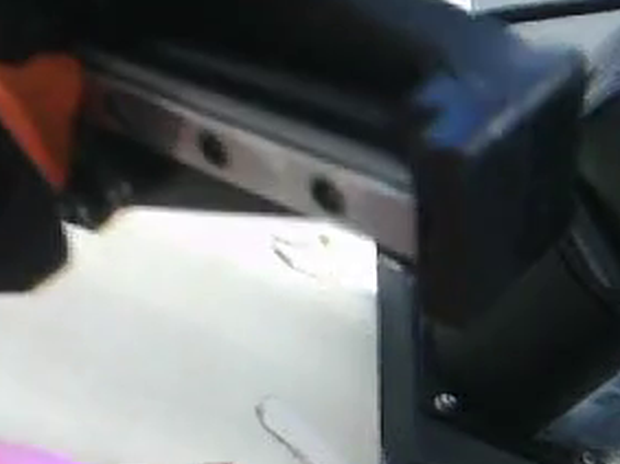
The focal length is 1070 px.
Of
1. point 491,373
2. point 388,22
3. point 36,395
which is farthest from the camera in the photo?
point 491,373

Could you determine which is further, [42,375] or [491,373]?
[491,373]

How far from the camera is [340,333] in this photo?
48.8 centimetres

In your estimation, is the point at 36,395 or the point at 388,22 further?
the point at 36,395

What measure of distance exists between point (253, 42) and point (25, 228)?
42 mm

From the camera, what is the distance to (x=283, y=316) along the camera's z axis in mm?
476

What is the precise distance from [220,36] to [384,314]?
1.245 ft

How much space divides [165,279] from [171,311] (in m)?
0.017

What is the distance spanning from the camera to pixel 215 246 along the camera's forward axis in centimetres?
48.2

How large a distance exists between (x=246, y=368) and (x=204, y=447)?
4.8cm

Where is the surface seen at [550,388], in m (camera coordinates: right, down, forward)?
(0.094, 0.062, 0.441)

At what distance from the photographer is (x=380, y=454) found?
1.482 ft

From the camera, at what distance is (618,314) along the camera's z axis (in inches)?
16.06

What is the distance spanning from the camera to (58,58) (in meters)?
0.135

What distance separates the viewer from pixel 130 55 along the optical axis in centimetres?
13.4

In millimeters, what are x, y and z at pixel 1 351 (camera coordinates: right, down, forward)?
(-113, 44, 384)

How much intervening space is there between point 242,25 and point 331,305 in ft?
1.238

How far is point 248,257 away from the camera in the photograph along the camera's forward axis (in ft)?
1.605

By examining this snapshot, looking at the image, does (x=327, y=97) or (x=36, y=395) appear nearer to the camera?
(x=327, y=97)

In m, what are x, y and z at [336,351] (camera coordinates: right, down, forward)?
(0.011, 0.053, 0.479)

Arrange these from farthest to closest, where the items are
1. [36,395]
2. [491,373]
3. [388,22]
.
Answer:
[491,373] → [36,395] → [388,22]

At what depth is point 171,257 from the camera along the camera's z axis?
1.520 ft

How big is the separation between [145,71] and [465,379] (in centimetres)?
34.1
